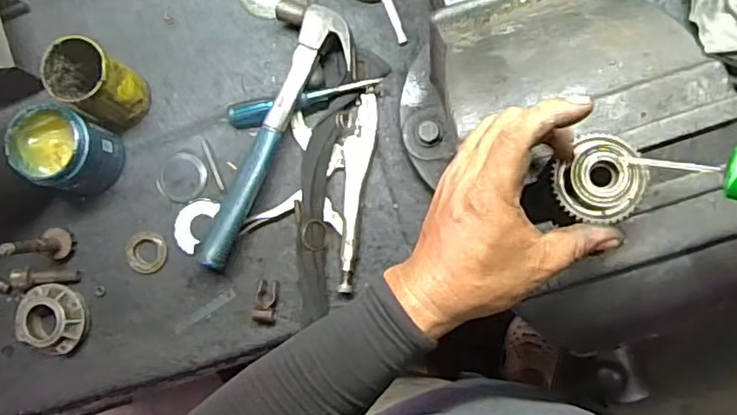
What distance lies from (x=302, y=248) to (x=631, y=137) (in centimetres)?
39.1

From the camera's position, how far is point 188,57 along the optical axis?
2.462 ft

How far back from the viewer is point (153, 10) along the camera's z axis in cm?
76.6

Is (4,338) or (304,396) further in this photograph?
(4,338)

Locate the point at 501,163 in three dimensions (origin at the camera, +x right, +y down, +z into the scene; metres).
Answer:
(0.078, -0.026, 0.345)

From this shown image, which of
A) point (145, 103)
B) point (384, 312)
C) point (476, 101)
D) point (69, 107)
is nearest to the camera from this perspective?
point (384, 312)

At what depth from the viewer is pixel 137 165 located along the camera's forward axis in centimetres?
74.5

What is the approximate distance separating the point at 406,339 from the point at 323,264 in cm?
31.2

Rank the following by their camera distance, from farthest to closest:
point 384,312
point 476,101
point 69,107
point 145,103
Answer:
point 145,103
point 69,107
point 476,101
point 384,312

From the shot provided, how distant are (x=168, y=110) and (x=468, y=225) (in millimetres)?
523

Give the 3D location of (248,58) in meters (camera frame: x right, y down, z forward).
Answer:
(-0.153, -0.189, 0.748)

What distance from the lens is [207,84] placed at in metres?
0.747

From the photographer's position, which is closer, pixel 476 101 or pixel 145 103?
pixel 476 101

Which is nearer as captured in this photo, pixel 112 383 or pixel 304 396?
pixel 304 396

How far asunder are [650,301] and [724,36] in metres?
0.403

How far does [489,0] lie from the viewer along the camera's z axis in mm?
534

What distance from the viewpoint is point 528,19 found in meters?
0.506

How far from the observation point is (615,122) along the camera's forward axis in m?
0.425

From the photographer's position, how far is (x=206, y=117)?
748 mm

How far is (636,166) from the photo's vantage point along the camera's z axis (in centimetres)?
37.8

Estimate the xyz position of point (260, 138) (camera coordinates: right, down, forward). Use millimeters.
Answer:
(-127, -81, 688)

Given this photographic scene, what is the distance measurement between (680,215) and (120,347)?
2.018 ft

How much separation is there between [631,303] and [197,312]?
0.498 m
